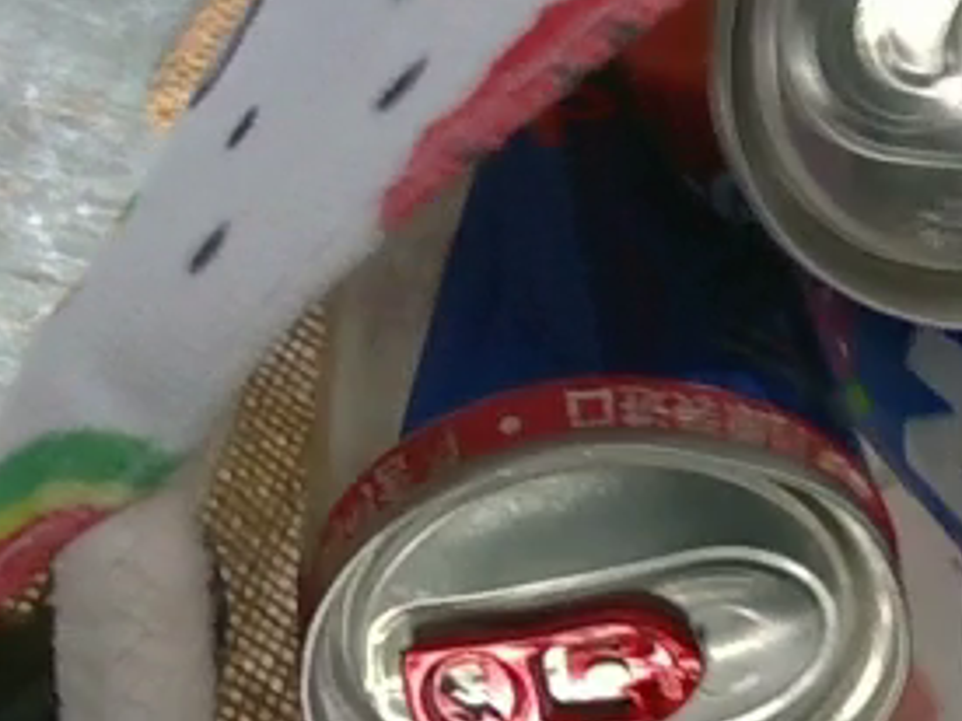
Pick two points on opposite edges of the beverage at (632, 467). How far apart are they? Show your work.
True size ≈ 4.6 cm
Edges: (314, 586), (831, 393)
Apparent size = √((831 − 314)² + (586 − 393)²) = 552 px
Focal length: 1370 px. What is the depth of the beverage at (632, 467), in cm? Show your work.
Depth = focal length × true size / apparent size = 1370 × 4.6 / 552 = 11.4 cm
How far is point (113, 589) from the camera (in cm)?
8.7
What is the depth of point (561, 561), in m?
0.109
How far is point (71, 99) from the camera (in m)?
0.218
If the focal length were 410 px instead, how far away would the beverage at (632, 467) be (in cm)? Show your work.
Depth = focal length × true size / apparent size = 410 × 4.6 / 552 = 3.4 cm
